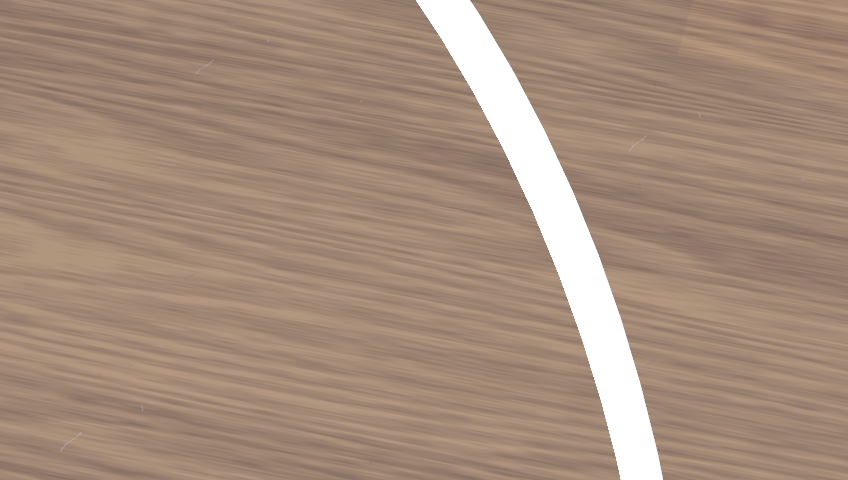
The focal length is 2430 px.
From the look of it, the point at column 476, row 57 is 52 centimeters from the camera.
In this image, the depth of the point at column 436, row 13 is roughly 52 centimeters.
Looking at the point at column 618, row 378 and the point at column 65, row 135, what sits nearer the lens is the point at column 618, row 378.
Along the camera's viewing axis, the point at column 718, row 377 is 183 centimeters out.
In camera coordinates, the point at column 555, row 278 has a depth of 188 centimeters.
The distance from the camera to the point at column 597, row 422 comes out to 181 centimeters.
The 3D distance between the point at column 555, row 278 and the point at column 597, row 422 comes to 13 centimeters.
